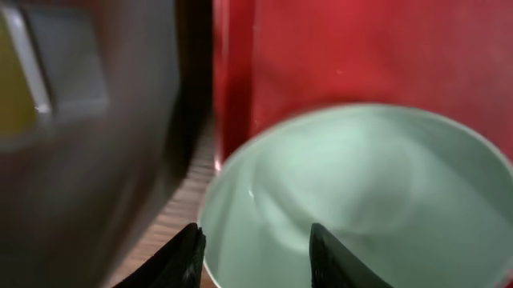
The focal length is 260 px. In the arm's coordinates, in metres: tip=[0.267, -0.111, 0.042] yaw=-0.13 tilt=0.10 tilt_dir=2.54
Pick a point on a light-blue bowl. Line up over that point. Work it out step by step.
Light-blue bowl: at (361, 192)
Going straight down, the gripper lands at: (263, 176)
Offset right in the image: about 0.054 m
Offset up in the image: about -0.011 m
Image right, in the arm's axes = (cos(yaw), sin(yaw)) = (cos(-0.13), sin(-0.13)) = (0.992, -0.130)
Image up, in the arm's axes = (-sin(yaw), cos(yaw)) = (0.130, 0.992)
Move = offset right * image right + offset up * image up = 0.054 * (0.992, -0.130) + (-0.011) * (0.130, 0.992) = (0.052, -0.018) m
Goal = tip + move = (0.267, -0.111) + (0.052, -0.018) = (0.319, -0.129) m
Length of the move = sqrt(0.052^2 + (-0.018)^2) = 0.055 m
Lined up before the move (within 0.02 m)? 0.055 >= 0.02, so no
